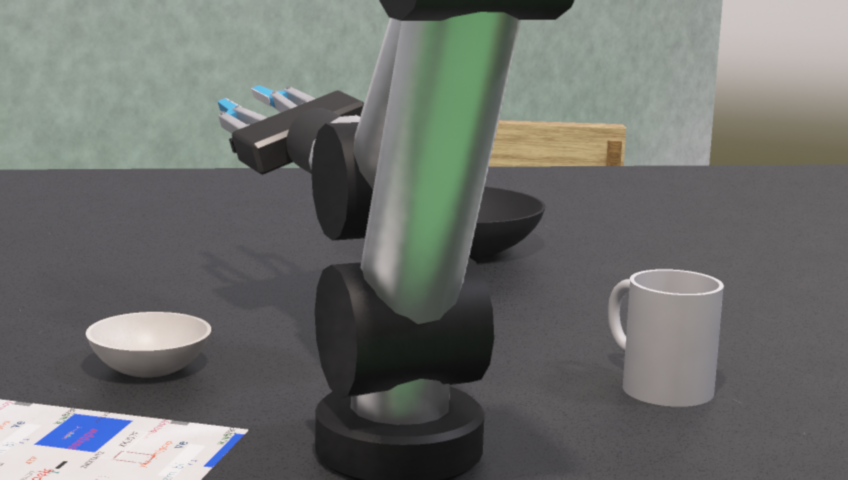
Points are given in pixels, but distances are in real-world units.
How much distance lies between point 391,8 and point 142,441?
376 millimetres

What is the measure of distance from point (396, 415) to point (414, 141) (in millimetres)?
200

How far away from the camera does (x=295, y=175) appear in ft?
6.101

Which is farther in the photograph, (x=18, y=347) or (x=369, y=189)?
(x=18, y=347)

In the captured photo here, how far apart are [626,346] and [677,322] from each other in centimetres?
5.7

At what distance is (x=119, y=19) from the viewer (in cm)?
402.9

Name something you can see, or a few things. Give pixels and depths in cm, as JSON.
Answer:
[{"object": "mug", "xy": [668, 335], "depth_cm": 103.2}]

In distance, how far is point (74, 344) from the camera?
1.146 metres

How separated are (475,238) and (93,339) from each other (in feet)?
1.549

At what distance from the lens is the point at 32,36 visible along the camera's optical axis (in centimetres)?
384.8

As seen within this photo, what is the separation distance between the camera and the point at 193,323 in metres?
1.121

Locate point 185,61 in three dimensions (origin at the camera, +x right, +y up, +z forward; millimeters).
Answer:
(-749, 560, 4217)

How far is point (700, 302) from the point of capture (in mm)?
1027

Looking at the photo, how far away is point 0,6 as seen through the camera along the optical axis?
376.5 centimetres

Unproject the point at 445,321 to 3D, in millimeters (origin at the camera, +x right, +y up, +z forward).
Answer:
(14, -54, 884)

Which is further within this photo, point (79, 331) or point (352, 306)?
point (79, 331)

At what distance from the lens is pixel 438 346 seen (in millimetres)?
883
